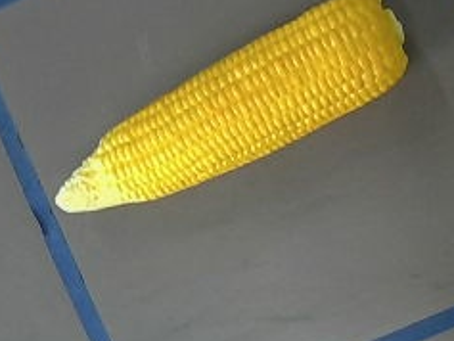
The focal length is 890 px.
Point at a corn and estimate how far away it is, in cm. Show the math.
Pixel: (315, 69)
Endpoints: (56, 202), (398, 25)
Span in pixels = √((398 - 56)² + (202 - 25)²) = 385 px
Real span ≈ 18.4 cm
Distance from the camera = focal length × real span / span in pixels = 890 × 18.4 / 385 = 42.5 cm
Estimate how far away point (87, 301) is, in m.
0.454
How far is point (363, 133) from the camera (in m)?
0.441
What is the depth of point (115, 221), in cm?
45.1
